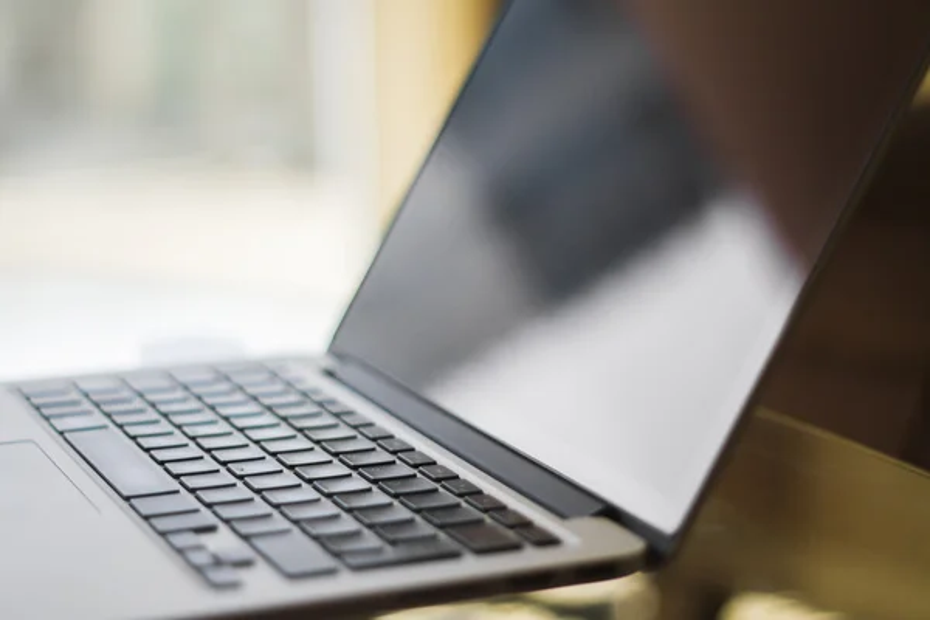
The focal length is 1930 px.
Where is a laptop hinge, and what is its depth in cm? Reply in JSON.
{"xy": [468, 442], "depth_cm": 70.5}
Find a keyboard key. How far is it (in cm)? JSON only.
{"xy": [402, 554], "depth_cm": 60.1}
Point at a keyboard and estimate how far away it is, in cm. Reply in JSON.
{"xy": [275, 471], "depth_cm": 67.2}
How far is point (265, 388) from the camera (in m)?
0.774
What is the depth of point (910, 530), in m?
0.650
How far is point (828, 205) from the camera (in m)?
0.619
